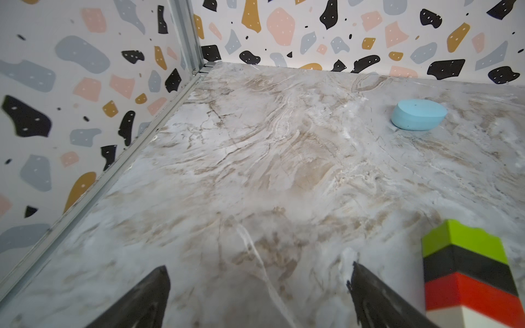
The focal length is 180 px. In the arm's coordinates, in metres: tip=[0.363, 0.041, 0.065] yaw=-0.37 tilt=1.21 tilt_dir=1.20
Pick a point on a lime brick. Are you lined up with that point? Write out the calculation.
Lime brick: pixel (451, 234)
Going straight down, the gripper lands at: (260, 300)
Error right in the image ≈ 0.146 m
Error up in the image ≈ 0.034 m
Image right, in the arm's axes = (cos(yaw), sin(yaw)) = (cos(-0.37), sin(-0.37)) = (0.932, -0.362)
Image up, in the arm's axes = (-sin(yaw), cos(yaw)) = (0.362, 0.932)
Move = error right × image right + error up × image up = 0.146 × (0.932, -0.362) + 0.034 × (0.362, 0.932) = (0.148, -0.021) m
Goal = tip + move = (0.363, 0.041) + (0.148, -0.021) = (0.511, 0.020) m
Length of the move = √(0.148² + (-0.021)²) = 0.149 m
Lined up (within 0.02 m)? 0.149 ≥ 0.02, so no
